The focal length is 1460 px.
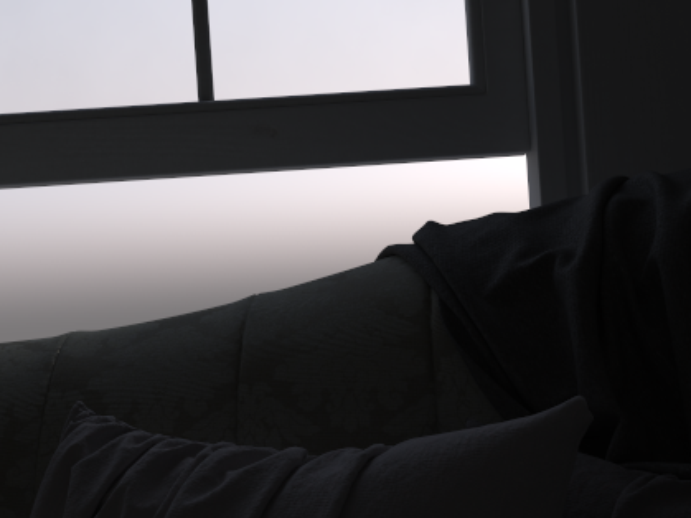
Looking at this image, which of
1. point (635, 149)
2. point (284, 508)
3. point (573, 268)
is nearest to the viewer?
point (284, 508)

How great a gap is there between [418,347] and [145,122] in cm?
77

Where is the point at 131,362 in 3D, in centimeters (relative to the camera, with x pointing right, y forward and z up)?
(-23, 157, -11)

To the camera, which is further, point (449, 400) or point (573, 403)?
point (449, 400)

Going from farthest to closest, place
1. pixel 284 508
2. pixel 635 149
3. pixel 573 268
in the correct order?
pixel 635 149 > pixel 573 268 > pixel 284 508

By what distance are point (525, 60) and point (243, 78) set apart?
412 millimetres

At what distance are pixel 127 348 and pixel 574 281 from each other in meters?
0.50

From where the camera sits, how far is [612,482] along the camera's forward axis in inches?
49.3

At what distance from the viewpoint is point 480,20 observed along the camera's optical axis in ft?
7.05

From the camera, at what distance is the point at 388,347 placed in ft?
4.96

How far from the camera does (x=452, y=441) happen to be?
3.86ft

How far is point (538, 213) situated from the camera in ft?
5.28

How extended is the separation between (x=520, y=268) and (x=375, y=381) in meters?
0.19

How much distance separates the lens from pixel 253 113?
2.13 meters

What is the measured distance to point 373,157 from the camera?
213cm

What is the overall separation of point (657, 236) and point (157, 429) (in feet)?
1.77

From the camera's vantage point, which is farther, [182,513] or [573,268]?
[573,268]

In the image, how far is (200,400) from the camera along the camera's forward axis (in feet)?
4.97

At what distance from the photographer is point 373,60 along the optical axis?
2164 mm

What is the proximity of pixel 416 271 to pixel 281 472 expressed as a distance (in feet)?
1.43

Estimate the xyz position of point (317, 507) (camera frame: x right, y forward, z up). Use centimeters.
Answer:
(-2, 116, -20)

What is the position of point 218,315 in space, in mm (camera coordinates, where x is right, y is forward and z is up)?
(-142, 1629, -64)

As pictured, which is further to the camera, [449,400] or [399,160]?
[399,160]
